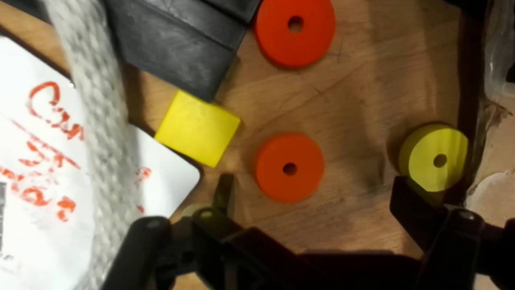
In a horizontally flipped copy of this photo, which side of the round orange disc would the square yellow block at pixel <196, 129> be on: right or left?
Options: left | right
right
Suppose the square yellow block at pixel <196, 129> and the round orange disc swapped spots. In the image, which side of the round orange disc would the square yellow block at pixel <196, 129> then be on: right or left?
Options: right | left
right
